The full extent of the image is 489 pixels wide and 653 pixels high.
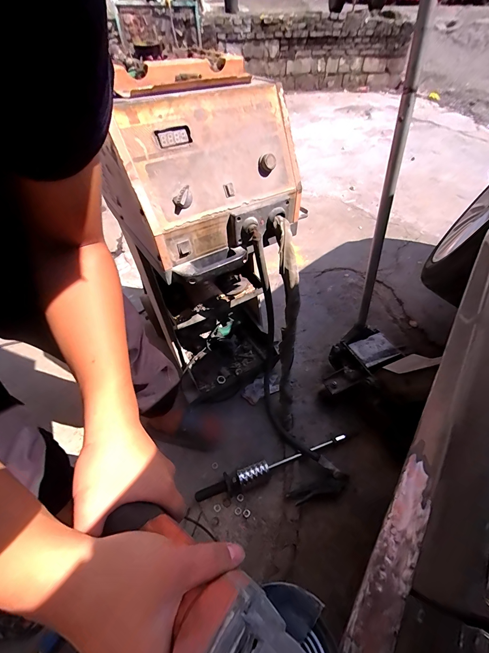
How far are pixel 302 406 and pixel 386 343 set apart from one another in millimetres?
394

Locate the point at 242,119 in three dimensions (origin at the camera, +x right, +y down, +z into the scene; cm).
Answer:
(-0.3, -41.8, 58.0)

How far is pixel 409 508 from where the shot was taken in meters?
0.268

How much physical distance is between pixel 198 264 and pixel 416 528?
1.885 ft

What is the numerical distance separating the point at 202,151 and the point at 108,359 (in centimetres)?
45.6

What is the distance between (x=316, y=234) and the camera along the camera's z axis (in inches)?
73.85

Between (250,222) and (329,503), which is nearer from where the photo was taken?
(250,222)

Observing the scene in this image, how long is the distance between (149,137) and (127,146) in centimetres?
4.4

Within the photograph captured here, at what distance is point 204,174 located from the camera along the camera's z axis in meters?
0.563

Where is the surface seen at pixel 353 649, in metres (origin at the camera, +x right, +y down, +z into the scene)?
(0.090, 0.269, 0.209)

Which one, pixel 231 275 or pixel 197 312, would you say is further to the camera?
pixel 231 275

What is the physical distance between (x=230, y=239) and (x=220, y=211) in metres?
0.067

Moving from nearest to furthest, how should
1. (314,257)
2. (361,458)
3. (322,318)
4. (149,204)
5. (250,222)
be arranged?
1. (149,204)
2. (250,222)
3. (361,458)
4. (322,318)
5. (314,257)

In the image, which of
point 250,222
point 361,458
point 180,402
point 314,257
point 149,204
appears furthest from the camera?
point 314,257

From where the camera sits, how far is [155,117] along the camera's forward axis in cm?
51.3

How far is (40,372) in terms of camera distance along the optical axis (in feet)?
3.777

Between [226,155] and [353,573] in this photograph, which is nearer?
[226,155]

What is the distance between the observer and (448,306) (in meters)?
1.208

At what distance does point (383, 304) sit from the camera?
135.2cm

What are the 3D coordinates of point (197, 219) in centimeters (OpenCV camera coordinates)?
(-9.5, -21.6, 57.5)

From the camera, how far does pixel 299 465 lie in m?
0.900

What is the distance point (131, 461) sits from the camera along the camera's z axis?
0.867 feet

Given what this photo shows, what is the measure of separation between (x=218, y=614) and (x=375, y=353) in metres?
0.935
